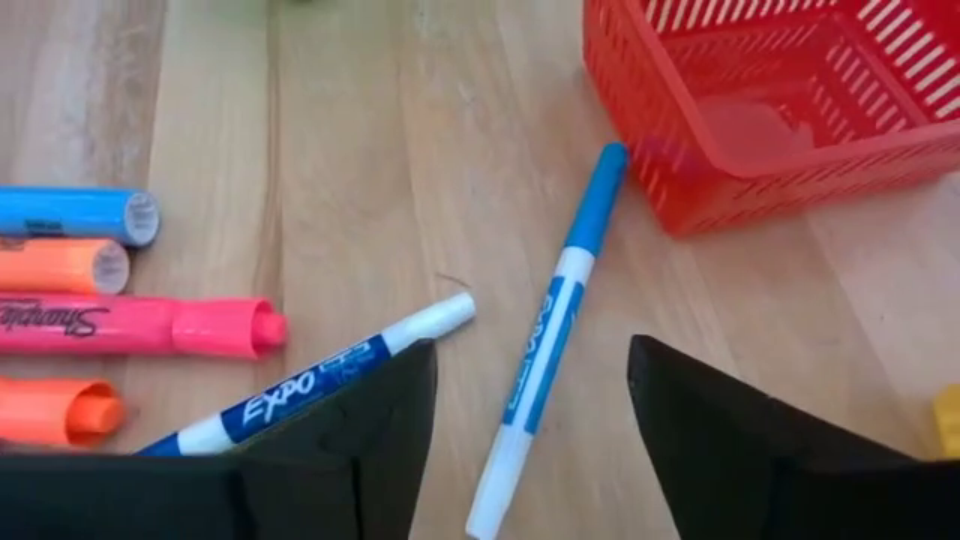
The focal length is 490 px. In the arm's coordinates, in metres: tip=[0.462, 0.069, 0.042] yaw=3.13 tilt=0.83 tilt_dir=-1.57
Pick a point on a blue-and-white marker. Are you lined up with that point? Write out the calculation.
Blue-and-white marker: pixel (548, 330)
Where the gripper would land, going straight down: (520, 385)
Error right in the picture ~ 0.008 m
Error up in the picture ~ 0.016 m
Picture right, in the arm's axes = (cos(yaw), sin(yaw)) = (cos(3.13), sin(3.13)) = (-1.000, 0.012)
Picture up, in the arm's axes = (-sin(yaw), cos(yaw)) = (-0.012, -1.000)
Move = error right * picture right + error up * picture up = 0.008 * (-1.000, 0.012) + 0.016 * (-0.012, -1.000) = (-0.008, -0.016) m
New position = tip + move = (0.462, 0.069) + (-0.008, -0.016) = (0.454, 0.053) m
Length of the move = sqrt((-0.008)**2 + (-0.016)**2) = 0.018 m
Lined up (within 0.02 m)? 0.018 < 0.02, so yes
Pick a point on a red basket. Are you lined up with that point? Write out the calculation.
Red basket: pixel (750, 105)
Where the gripper would land, going straight down: (520, 385)
Error right in the picture ~ 0.094 m
Error up in the picture ~ 0.110 m
Picture right, in the arm's axes = (cos(yaw), sin(yaw)) = (cos(3.13), sin(3.13)) = (-1.000, 0.012)
Picture up, in the arm's axes = (-sin(yaw), cos(yaw)) = (-0.012, -1.000)
Move = error right * picture right + error up * picture up = 0.094 * (-1.000, 0.012) + 0.110 * (-0.012, -1.000) = (-0.095, -0.109) m
New position = tip + move = (0.462, 0.069) + (-0.095, -0.109) = (0.367, -0.040) m
Length of the move = sqrt((-0.095)**2 + (-0.109)**2) = 0.145 m
Lined up (within 0.02 m)? 0.145 >= 0.02, so no
